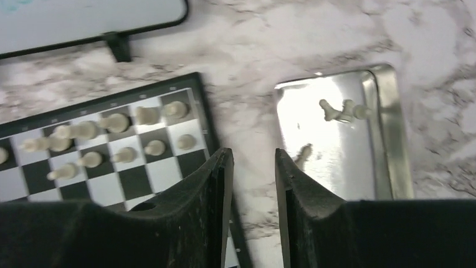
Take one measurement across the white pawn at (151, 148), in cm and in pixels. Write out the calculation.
Actual span ≈ 2.0 cm
Edge pixels: (144, 148), (164, 148)
Span in pixels = 164 − 144 = 20 px
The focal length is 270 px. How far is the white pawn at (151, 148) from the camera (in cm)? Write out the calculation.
Depth = focal length × actual span / span in pixels = 270 × 2.0 / 20 = 27.0 cm
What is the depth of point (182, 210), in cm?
6.6
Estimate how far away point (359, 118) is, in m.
0.294
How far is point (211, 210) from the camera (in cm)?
8.5
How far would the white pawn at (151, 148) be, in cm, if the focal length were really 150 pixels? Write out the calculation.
Depth = focal length × actual span / span in pixels = 150 × 2.0 / 20 = 15.0 cm
